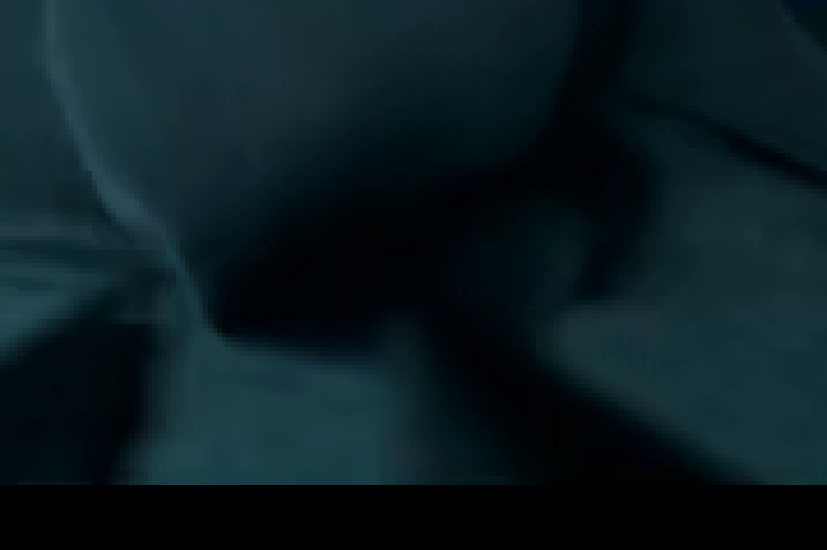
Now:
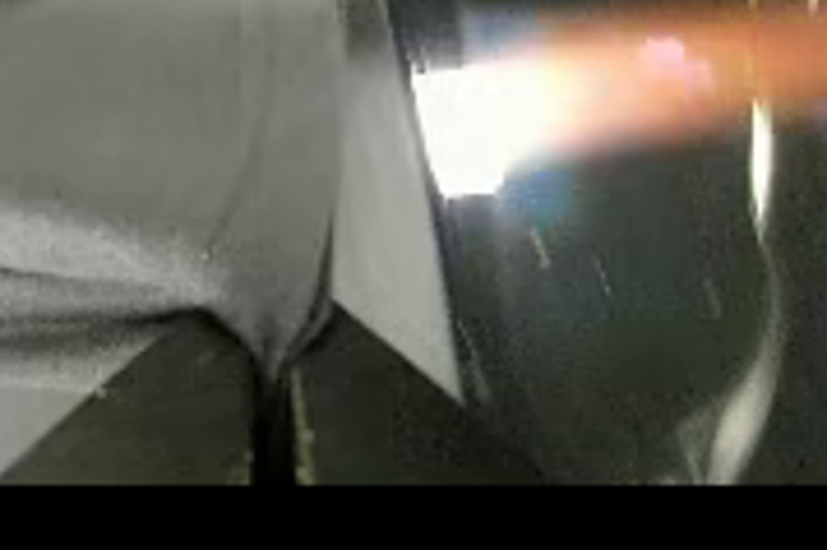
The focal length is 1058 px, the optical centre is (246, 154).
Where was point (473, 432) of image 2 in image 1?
on the gripper
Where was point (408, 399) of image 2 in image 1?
on the gripper
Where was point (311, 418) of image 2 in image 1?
on the gripper
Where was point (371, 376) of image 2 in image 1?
on the gripper
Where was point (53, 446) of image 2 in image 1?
on the gripper
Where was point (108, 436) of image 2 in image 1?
on the gripper
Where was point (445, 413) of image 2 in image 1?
on the gripper
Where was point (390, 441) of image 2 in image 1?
on the gripper
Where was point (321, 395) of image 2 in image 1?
on the gripper
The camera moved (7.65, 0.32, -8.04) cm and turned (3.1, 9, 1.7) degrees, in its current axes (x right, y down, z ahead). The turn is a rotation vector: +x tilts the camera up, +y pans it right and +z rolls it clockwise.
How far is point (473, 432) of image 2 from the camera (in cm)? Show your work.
Match in image 1: it moves with the camera, so can't triangulate
Estimated depth ≈ 11.0 cm
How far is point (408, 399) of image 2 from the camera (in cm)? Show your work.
Match in image 1: it moves with the camera, so can't triangulate
Estimated depth ≈ 11.6 cm
